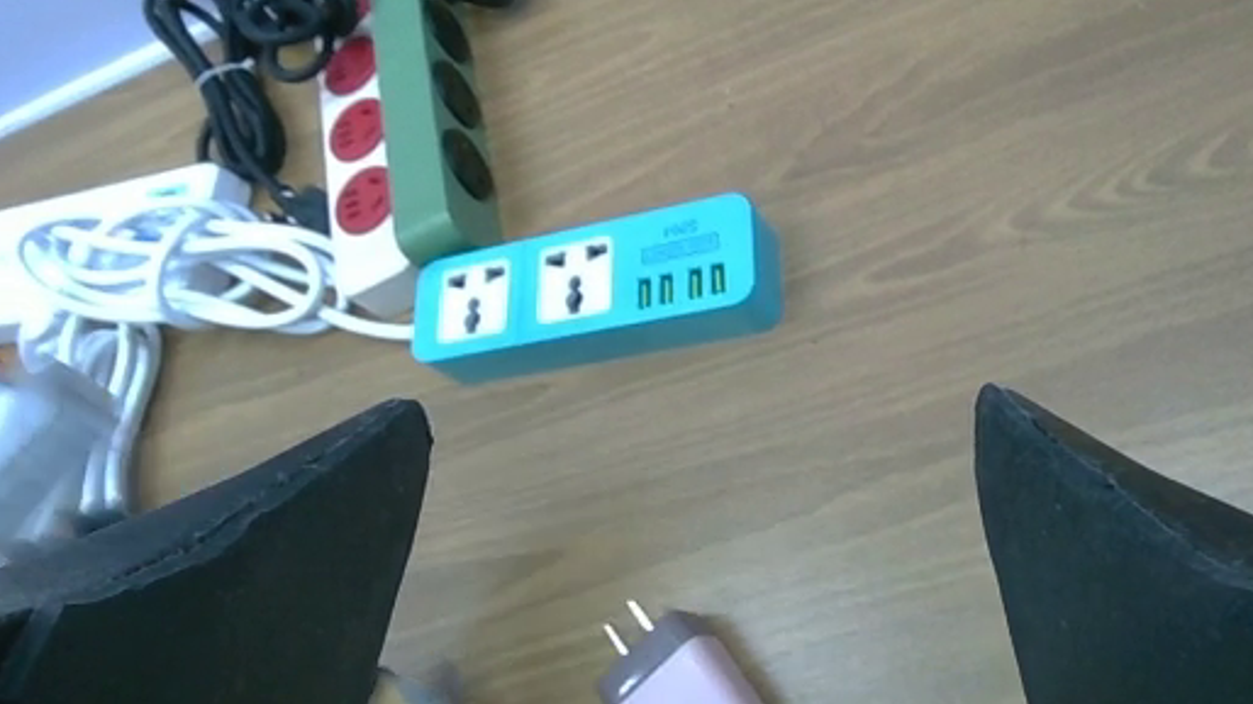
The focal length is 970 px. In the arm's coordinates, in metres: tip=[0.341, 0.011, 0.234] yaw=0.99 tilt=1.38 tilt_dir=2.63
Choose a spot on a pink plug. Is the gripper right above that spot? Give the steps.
Pink plug: pixel (681, 700)
Going straight down, the gripper lands at: (957, 621)
Offset right in the image ≈ -0.089 m
Offset up in the image ≈ -0.023 m
Image right, in the arm's axes = (cos(yaw), sin(yaw)) = (cos(0.99), sin(0.99)) = (0.549, 0.836)
Image up, in the arm's axes = (-sin(yaw), cos(yaw)) = (-0.836, 0.549)
Move = offset right * image right + offset up * image up = -0.089 * (0.549, 0.836) + (-0.023) * (-0.836, 0.549) = (-0.030, -0.087) m
Target = tip + move = (0.341, 0.011) + (-0.030, -0.087) = (0.311, -0.076) m
Distance to move = sqrt((-0.030)^2 + (-0.087)^2) = 0.092 m
Lined up (within 0.02 m)? 0.092 >= 0.02, so no
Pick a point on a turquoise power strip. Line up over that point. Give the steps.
Turquoise power strip: pixel (686, 274)
Going straight down, the gripper lands at: (957, 621)
Offset right in the image ≈ -0.083 m
Offset up in the image ≈ 0.131 m
Image right, in the arm's axes = (cos(yaw), sin(yaw)) = (cos(0.99), sin(0.99)) = (0.549, 0.836)
Image up, in the arm's axes = (-sin(yaw), cos(yaw)) = (-0.836, 0.549)
Move = offset right * image right + offset up * image up = -0.083 * (0.549, 0.836) + 0.131 * (-0.836, 0.549) = (-0.155, 0.003) m
Target = tip + move = (0.341, 0.011) + (-0.155, 0.003) = (0.186, 0.014) m
Distance to move = sqrt((-0.155)^2 + 0.003^2) = 0.155 m
Lined up already (within 0.02 m)? 0.155 >= 0.02, so no
